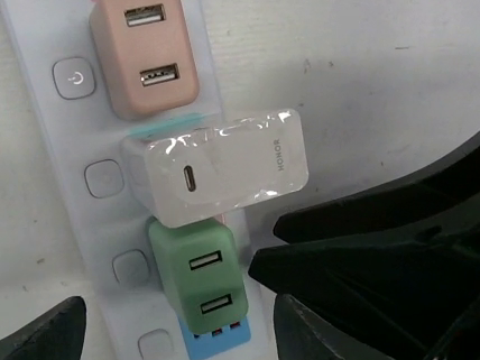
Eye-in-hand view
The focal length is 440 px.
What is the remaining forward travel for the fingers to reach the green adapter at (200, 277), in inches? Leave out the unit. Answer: 0.6
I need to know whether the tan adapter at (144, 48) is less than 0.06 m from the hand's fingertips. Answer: No.
